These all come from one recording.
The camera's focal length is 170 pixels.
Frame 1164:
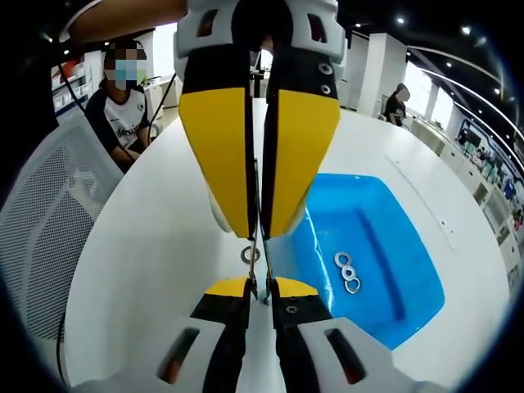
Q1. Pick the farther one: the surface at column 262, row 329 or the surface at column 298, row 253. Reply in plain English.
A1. Of the pair the surface at column 262, row 329 and the surface at column 298, row 253, the one farther out is the surface at column 298, row 253.

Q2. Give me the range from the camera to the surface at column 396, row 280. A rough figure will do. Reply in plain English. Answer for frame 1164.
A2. Measured from the camera, the surface at column 396, row 280 is 128 millimetres away.

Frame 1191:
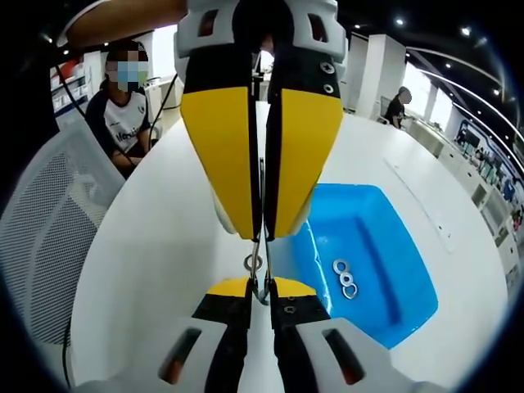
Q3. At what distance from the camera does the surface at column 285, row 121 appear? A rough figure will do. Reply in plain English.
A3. The photo places the surface at column 285, row 121 at a depth of 46 millimetres.

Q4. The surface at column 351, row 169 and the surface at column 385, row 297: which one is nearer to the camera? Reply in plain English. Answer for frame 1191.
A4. Between the surface at column 351, row 169 and the surface at column 385, row 297, the one closer to the camera is the surface at column 385, row 297.

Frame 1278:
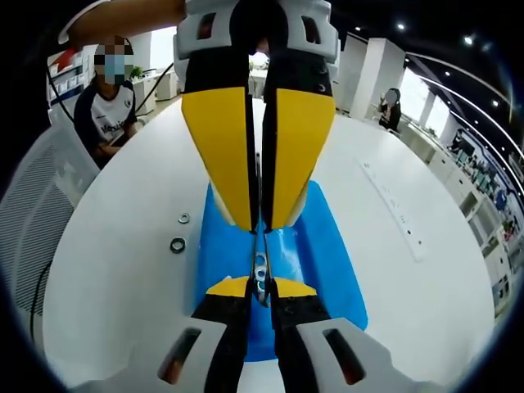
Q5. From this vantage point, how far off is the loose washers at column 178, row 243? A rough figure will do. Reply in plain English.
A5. The loose washers at column 178, row 243 are at a depth of 172 millimetres.

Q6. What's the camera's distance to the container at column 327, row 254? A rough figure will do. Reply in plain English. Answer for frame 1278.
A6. The container at column 327, row 254 appears at a camera distance of 153 millimetres.

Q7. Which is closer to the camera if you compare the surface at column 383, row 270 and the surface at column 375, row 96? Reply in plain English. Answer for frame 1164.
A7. Comparing the surface at column 383, row 270 with the surface at column 375, row 96, the nearer to the camera is the surface at column 383, row 270.

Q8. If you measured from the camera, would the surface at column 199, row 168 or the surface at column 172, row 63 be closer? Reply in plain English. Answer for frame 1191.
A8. Between the surface at column 199, row 168 and the surface at column 172, row 63, the one that comes first in depth is the surface at column 199, row 168.

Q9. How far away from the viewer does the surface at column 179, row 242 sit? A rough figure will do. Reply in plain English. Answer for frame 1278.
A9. The camera is separated from the surface at column 179, row 242 by 173 millimetres.

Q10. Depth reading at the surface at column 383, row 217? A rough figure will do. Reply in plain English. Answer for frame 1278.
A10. The estimated depth of the surface at column 383, row 217 from the camera is 248 millimetres.

